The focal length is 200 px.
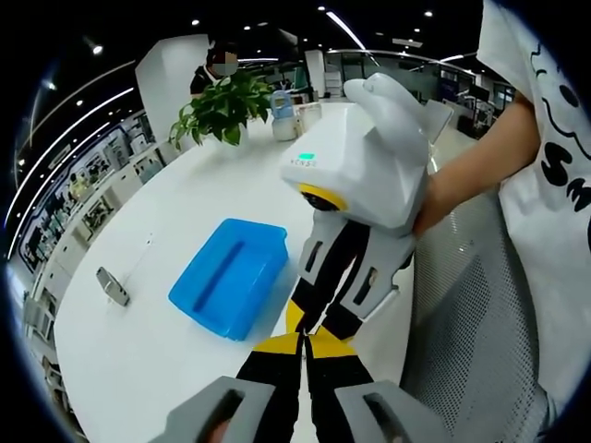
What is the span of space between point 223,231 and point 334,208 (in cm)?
25.2

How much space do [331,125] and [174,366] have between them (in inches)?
13.40

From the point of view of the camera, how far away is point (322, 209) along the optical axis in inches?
3.90

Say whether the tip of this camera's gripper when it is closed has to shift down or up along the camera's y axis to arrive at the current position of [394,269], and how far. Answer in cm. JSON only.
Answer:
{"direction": "up", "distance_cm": 3.9}

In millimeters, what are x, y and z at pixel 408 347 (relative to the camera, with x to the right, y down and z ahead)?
(129, 139, 192)

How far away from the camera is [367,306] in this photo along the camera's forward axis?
0.118 metres

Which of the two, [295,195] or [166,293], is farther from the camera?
[295,195]

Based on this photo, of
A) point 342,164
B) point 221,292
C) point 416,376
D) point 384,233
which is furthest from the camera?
point 221,292

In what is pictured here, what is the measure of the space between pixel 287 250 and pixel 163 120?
3191 mm

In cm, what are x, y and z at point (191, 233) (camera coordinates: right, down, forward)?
(-25.8, -1.0, 38.7)

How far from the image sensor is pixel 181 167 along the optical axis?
73.0cm

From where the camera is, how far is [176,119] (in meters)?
1.939

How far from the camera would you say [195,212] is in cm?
43.8

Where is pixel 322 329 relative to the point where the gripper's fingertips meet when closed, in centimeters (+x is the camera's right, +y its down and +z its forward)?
(0.9, 1.1, 1.8)

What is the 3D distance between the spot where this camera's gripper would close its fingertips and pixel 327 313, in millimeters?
24

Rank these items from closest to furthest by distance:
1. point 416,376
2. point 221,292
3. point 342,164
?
point 342,164, point 416,376, point 221,292

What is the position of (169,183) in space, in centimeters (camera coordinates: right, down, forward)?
(-55.8, -22.2, 63.2)

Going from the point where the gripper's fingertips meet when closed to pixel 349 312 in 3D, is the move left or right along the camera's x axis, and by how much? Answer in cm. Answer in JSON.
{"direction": "right", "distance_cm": 2.6}

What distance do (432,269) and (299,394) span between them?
25.5cm

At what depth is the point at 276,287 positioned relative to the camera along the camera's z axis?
0.273 meters

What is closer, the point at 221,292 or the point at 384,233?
the point at 384,233

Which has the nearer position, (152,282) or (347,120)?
(347,120)

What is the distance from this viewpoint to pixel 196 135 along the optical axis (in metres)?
0.544

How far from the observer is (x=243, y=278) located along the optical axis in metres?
0.287

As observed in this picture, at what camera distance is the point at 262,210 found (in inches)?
15.68

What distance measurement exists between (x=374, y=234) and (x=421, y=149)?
65 mm

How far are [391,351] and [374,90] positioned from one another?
24.7 centimetres
